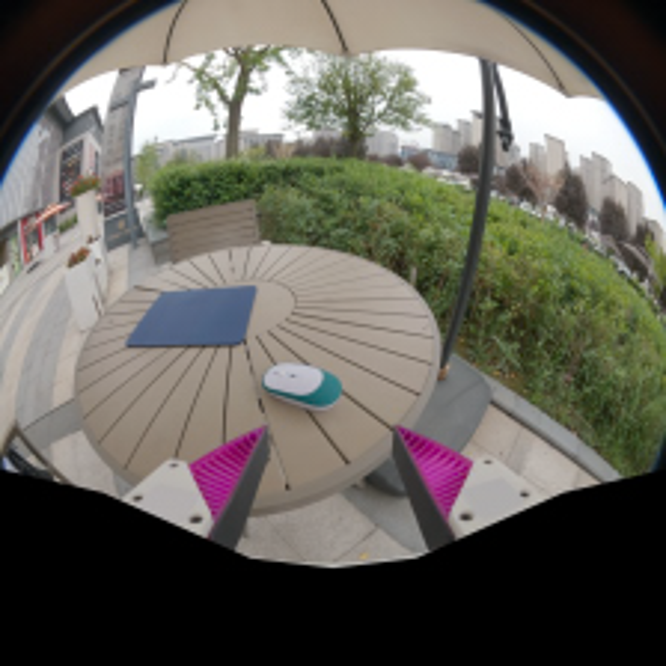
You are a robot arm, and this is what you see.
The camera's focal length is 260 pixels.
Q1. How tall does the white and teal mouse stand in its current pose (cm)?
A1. 2.9 centimeters

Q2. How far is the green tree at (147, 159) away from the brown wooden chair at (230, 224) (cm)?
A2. 466.1 centimeters

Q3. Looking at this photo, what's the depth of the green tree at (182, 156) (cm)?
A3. 356.7 centimeters

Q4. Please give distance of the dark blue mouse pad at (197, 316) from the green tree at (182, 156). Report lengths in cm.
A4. 538.9 centimeters

